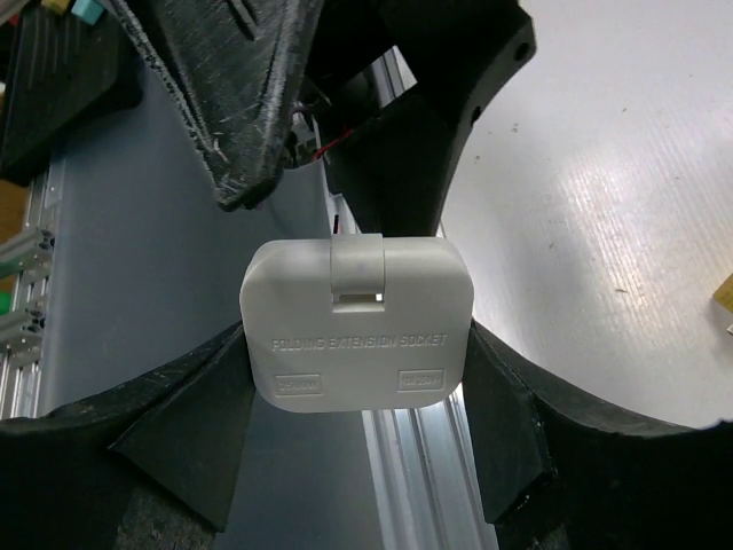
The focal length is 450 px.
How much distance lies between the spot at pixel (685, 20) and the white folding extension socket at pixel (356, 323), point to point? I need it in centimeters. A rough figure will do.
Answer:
41
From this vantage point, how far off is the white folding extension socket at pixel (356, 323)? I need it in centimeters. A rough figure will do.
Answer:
12
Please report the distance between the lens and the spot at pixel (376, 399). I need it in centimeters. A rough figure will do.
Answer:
14
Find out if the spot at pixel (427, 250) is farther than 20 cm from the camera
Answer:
No
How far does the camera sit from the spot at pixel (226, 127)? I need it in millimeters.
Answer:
92
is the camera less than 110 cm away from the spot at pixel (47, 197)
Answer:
Yes
